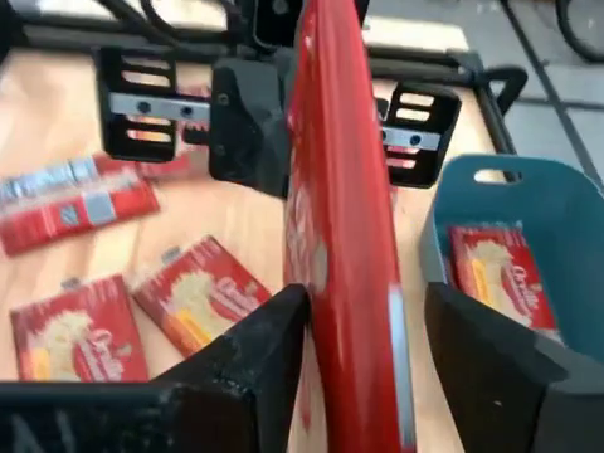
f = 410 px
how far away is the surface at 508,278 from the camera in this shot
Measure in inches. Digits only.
17.4
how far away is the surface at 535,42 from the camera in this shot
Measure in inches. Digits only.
87.3
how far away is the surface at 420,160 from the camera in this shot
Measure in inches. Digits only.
8.9
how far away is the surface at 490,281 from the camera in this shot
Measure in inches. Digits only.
17.2
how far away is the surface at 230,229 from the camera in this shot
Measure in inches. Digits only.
18.9
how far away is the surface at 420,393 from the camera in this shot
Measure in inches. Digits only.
15.8
